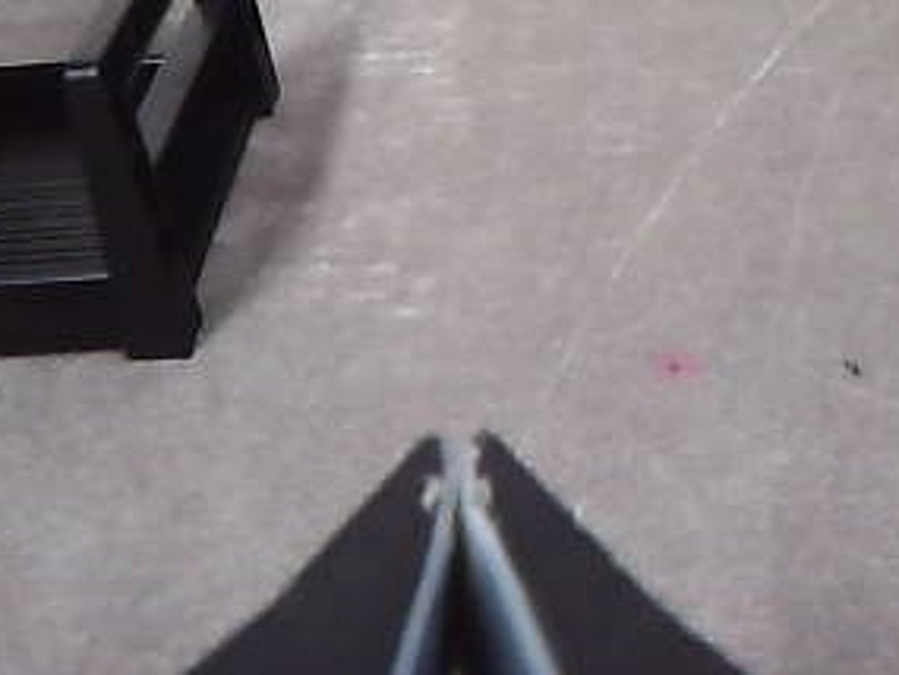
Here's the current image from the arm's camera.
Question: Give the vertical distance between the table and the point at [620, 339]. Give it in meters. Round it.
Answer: The point at [620, 339] is 0.00 meters above the table.

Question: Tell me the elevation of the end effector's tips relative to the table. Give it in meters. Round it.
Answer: The fingertips are 0.12 meters off the table.

